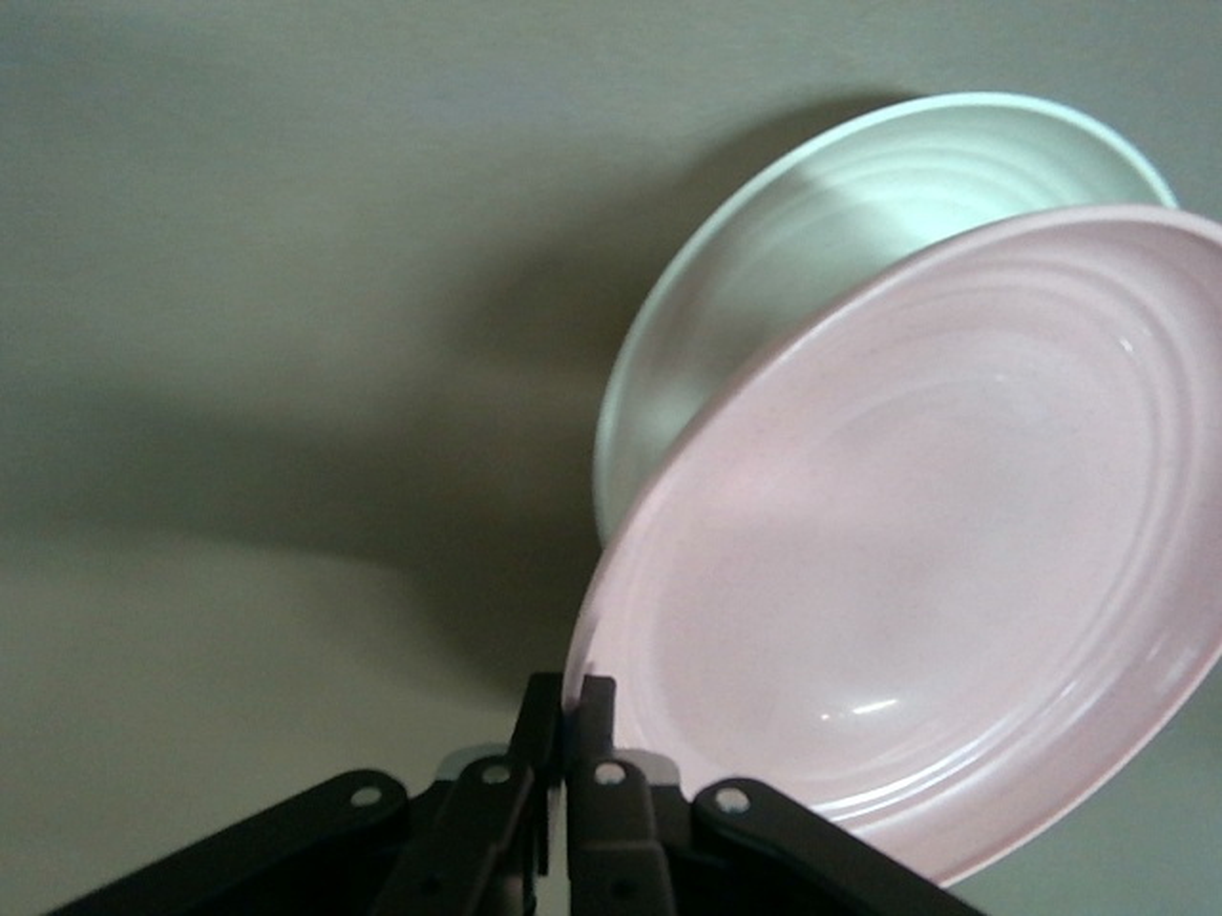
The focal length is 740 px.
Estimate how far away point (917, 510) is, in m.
0.184
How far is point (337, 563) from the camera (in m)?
0.225
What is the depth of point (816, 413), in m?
0.161
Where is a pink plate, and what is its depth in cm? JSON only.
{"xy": [938, 554], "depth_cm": 19.2}
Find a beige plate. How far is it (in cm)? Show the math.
Location: (841, 229)
Edge pixels: (602, 402), (1089, 117)
Apparent size = sqrt((1089 - 602)^2 + (402 - 117)^2) = 564 px
Real size: about 14.6 cm
Distance = focal length * real size / apparent size = 740 * 14.6 / 564 = 19.2 cm
